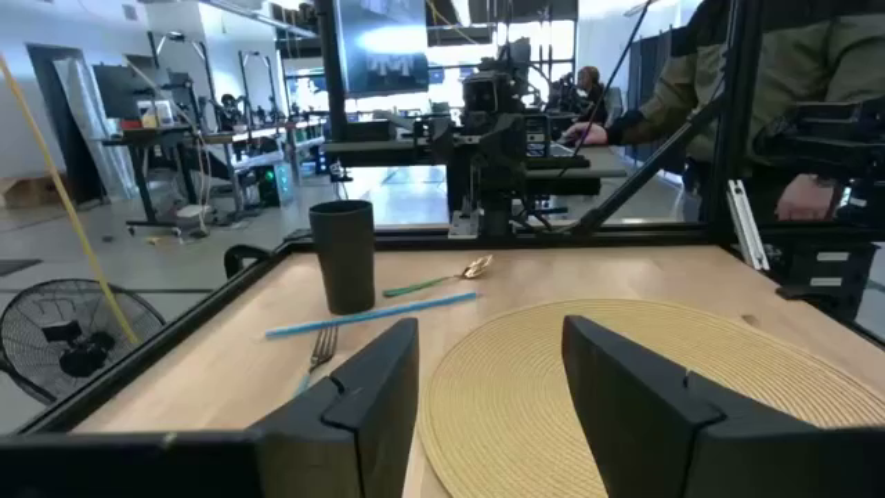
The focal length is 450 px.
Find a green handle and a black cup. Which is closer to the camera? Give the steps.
Green handle: at (392, 292), depth: about 60.7 cm
Black cup: at (342, 222), depth: about 50.9 cm
Comparison: 50.9 < 60.7
Closer to the camera: black cup
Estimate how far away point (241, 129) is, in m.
4.83
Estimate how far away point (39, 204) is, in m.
4.92
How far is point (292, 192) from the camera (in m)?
5.26
